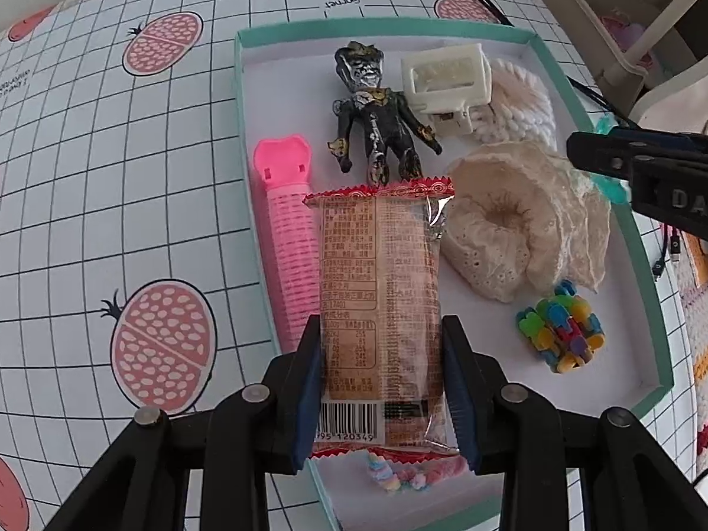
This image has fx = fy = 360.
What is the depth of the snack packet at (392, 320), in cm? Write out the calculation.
Physical size ≈ 3.5 cm
Endpoints: (321, 323), (439, 319)
Apparent size = sqrt((439 - 321)^2 + (323 - 319)^2) = 118 px
Depth = focal length * physical size / apparent size = 360 * 3.5 / 118 = 10.7 cm
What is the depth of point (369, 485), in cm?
14.9
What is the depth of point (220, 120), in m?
0.196
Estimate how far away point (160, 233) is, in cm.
16.9
